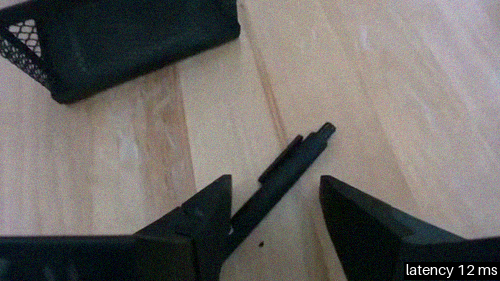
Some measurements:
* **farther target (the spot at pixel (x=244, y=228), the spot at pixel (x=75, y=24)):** The spot at pixel (x=75, y=24).
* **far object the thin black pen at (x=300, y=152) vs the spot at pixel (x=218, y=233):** The thin black pen at (x=300, y=152).
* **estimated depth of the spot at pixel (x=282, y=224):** 109 mm.
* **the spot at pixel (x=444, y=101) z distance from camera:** 130 mm.
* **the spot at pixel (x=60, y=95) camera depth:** 126 mm.
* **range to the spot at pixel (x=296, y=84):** 135 mm.
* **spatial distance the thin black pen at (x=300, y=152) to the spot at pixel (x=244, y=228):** 42 mm.
